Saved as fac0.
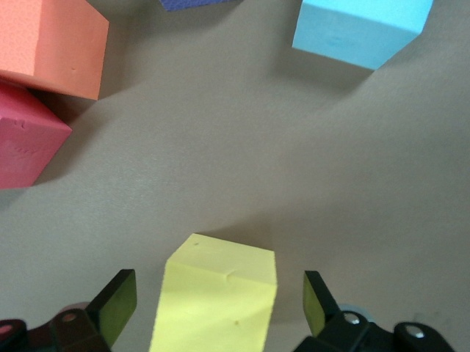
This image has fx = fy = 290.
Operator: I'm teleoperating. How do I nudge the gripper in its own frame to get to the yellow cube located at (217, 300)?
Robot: left by 0.0 centimeters, then down by 0.3 centimeters, then back by 1.0 centimeters
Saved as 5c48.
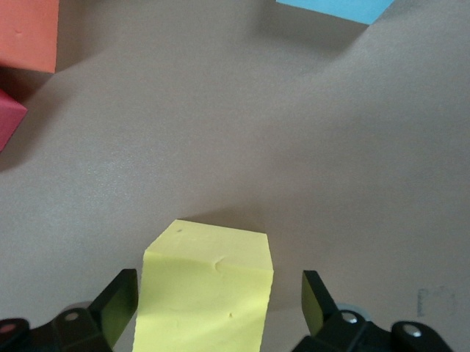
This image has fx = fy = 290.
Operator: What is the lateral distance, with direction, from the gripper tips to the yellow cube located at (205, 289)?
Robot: left by 0.4 centimeters
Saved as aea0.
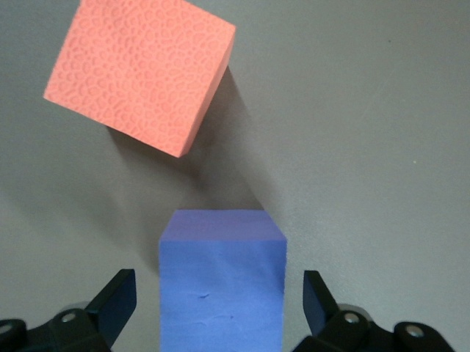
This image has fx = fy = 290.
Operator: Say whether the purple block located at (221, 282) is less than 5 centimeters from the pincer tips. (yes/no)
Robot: yes
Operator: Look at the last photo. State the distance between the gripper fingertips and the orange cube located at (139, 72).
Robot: 12.0 centimeters
